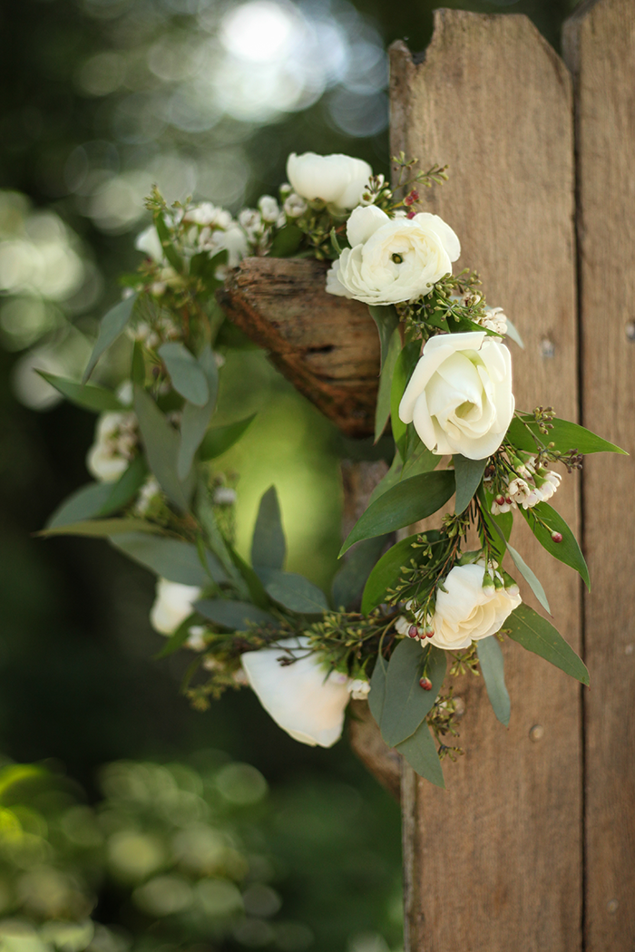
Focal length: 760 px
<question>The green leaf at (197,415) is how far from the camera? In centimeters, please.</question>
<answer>41 cm from the camera.</answer>
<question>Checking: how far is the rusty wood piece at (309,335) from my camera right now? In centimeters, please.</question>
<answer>Roughly 39 cm.</answer>
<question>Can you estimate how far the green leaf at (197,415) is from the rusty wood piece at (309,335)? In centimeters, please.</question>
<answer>Looks like 8 cm.</answer>
